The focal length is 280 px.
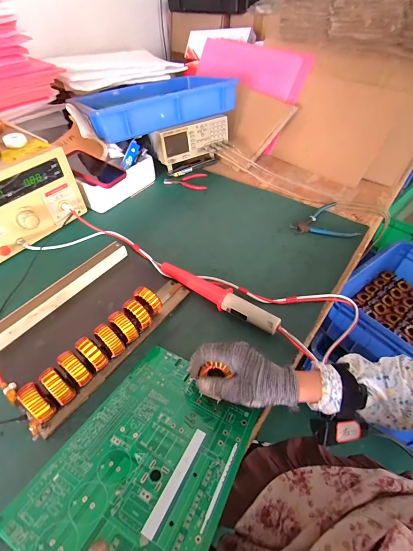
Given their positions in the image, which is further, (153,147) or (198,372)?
(153,147)

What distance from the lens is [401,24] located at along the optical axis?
2.016ft

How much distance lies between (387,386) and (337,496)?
0.189 metres

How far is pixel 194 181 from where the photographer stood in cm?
78.2

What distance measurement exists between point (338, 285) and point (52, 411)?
50.3 cm

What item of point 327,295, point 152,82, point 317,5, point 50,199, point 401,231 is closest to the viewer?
point 327,295

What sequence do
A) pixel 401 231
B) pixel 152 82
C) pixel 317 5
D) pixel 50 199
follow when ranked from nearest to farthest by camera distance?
pixel 50 199
pixel 317 5
pixel 152 82
pixel 401 231

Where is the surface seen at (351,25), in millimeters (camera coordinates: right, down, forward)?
(351, -608, 669)

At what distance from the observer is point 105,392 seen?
40.1 centimetres

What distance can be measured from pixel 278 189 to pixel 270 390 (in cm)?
56.7

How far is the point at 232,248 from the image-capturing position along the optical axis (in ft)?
1.981

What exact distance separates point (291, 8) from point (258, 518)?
1.106 m

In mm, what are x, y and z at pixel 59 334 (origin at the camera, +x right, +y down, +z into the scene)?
(-241, 98, 453)

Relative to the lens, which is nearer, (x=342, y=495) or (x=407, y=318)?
(x=342, y=495)

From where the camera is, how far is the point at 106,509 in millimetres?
267

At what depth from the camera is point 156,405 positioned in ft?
1.187

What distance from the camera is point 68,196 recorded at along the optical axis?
62.7cm

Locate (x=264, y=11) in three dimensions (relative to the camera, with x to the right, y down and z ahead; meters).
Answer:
(0.213, -0.968, 1.011)

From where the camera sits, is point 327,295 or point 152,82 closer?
point 327,295

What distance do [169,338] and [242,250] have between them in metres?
0.248

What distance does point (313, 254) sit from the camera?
0.587 metres

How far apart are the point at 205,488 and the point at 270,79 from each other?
1049mm

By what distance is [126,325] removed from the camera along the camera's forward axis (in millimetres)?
405
